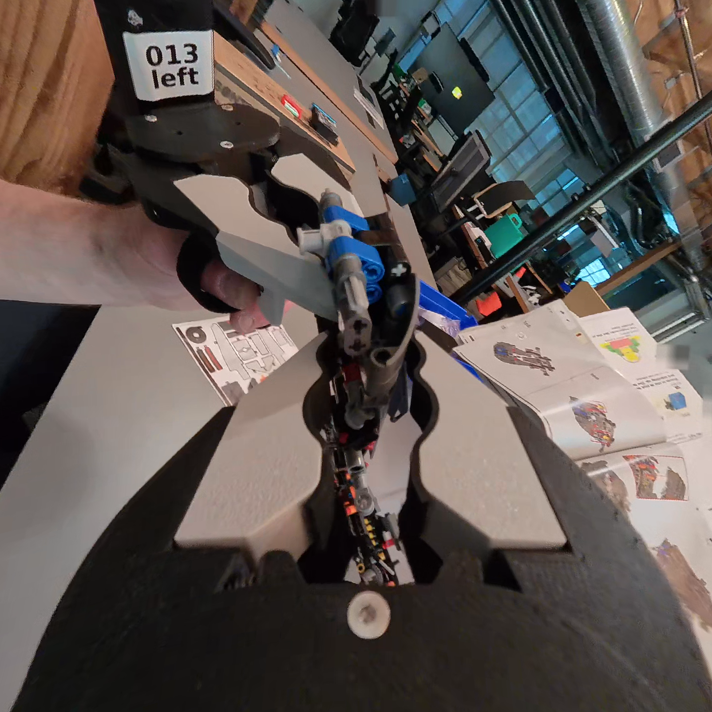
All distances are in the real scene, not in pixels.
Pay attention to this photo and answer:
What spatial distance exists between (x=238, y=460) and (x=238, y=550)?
20 mm

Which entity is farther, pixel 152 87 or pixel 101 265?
pixel 101 265

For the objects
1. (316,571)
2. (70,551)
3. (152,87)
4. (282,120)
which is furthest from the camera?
(282,120)

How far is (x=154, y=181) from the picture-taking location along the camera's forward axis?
6.34 inches

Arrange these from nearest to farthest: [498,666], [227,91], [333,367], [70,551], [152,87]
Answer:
1. [498,666]
2. [333,367]
3. [152,87]
4. [70,551]
5. [227,91]

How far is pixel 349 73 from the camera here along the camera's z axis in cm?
219.0

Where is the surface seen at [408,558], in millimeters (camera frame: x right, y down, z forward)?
(69, 260, 444)

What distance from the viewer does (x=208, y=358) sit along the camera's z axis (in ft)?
1.40

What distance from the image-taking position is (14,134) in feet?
1.69

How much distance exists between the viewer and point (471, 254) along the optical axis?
2899mm

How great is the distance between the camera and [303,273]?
0.453 feet

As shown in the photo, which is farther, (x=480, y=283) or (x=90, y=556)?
(x=480, y=283)

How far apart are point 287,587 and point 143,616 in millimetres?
22

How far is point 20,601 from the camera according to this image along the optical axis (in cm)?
23.0

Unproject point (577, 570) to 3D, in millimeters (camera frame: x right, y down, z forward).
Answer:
(36, 35, 56)

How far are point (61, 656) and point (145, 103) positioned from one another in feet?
0.74

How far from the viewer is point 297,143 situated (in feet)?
0.65

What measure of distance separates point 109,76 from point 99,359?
1.579ft

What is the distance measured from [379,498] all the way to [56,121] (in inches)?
26.45

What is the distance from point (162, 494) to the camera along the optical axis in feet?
0.23

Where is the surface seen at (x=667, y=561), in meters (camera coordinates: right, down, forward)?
(0.368, 0.243, 0.394)

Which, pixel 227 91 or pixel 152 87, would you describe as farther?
pixel 227 91

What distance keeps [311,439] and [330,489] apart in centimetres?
1.3
